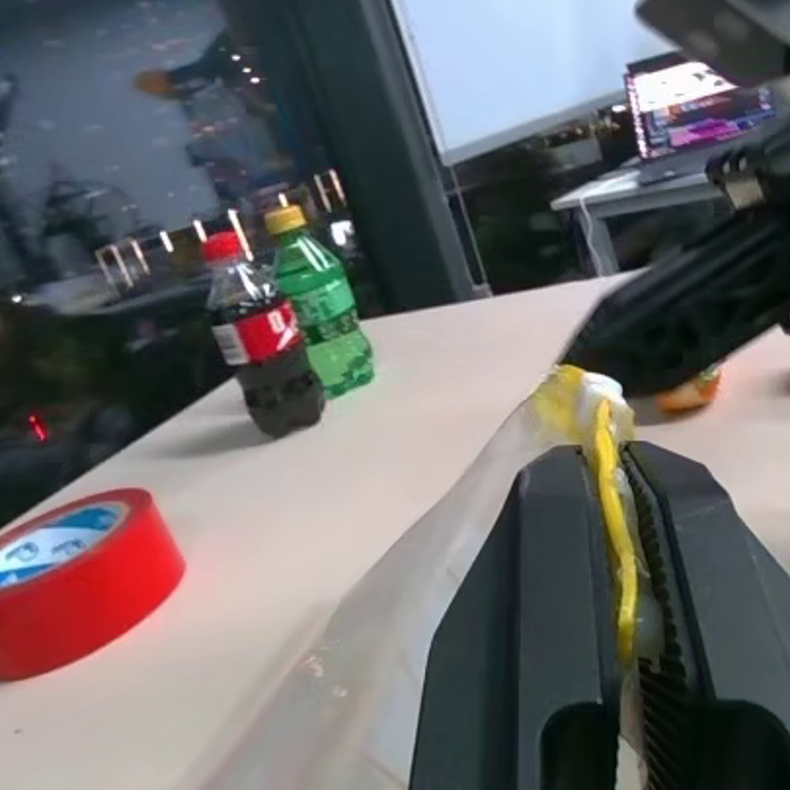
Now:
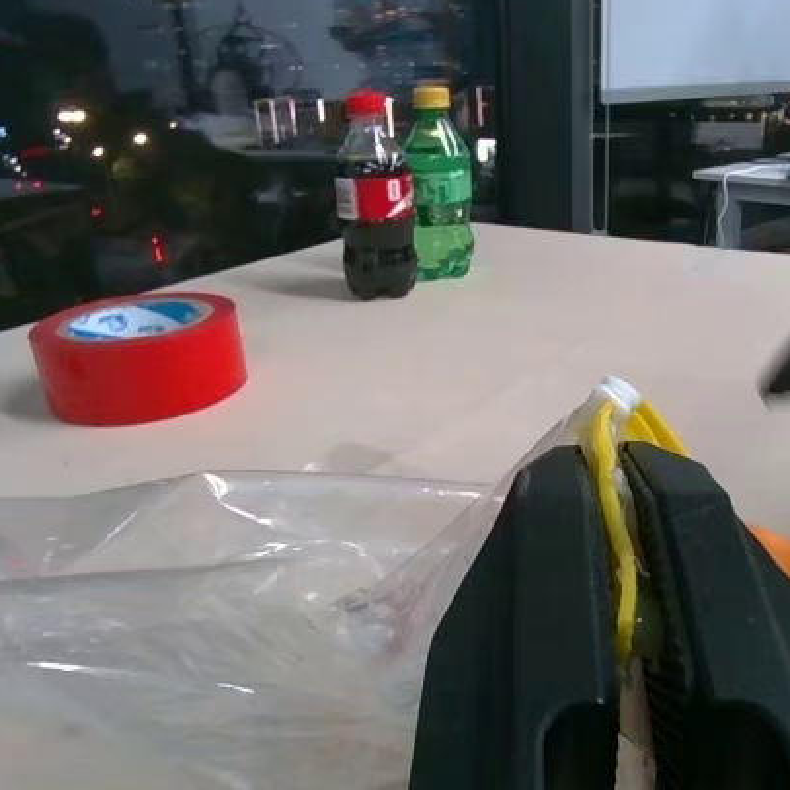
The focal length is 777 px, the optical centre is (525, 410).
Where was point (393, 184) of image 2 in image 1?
[273, 316]
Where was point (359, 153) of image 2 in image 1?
[230, 295]
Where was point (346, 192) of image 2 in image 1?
[228, 338]
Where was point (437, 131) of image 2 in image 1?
[301, 249]
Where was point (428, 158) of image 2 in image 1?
[300, 279]
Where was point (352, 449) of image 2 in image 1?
[321, 613]
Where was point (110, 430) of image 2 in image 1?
[53, 672]
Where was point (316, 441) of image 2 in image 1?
[281, 615]
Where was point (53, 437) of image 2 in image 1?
out of view
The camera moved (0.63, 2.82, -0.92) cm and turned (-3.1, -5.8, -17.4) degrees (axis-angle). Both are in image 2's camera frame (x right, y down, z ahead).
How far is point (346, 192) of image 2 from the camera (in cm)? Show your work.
In image 1: (228, 338)
Lens distortion: small
With the camera's turn undone = (228, 338) rotated by (3.1, 5.8, 17.4) degrees = (352, 227)
Shift in y = 227 − 192 = 35 px
Pixels from centre = 227 − 410 = -183 px
Depth = (focal length × move down − pixels from centre × move ahead) / shift = (777 × 2.82 − (-183) × (-0.92)) / 35 = (2191.14 − 168.36) / 35 = 2022.78 / 35 = 57.8 cm
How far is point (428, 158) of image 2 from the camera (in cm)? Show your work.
In image 1: (300, 279)
Lens distortion: small
With the camera's turn undone = (300, 279) rotated by (3.1, 5.8, 17.4) degrees = (435, 190)
Shift in y = 190 − 158 = 32 px
Pixels from centre = 190 − 410 = -220 px
Depth = (focal length × move down − pixels from centre × move ahead) / shift = (777 × 2.82 − (-220) × (-0.92)) / 32 = (2191.14 − 202.4) / 32 = 1988.74 / 32 = 62.1 cm
